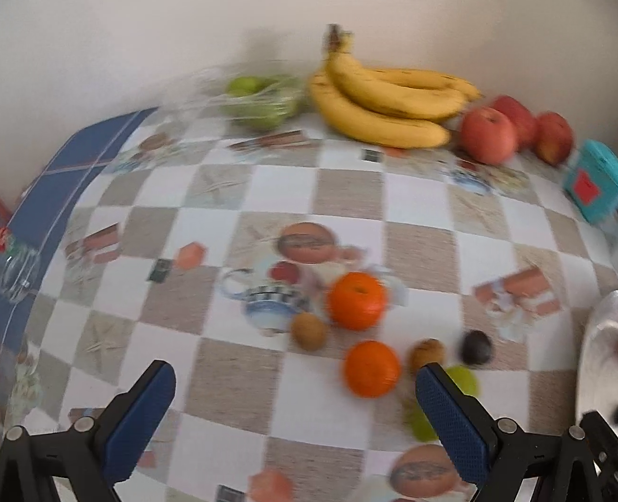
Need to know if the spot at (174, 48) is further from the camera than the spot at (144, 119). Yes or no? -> No.
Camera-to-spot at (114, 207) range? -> 283 mm.
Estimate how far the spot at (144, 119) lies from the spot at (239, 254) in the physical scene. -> 374 mm.
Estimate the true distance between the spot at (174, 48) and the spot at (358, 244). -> 431 mm.
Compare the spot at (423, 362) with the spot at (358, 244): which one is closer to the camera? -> The spot at (423, 362).
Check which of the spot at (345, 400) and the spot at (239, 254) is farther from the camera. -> The spot at (239, 254).
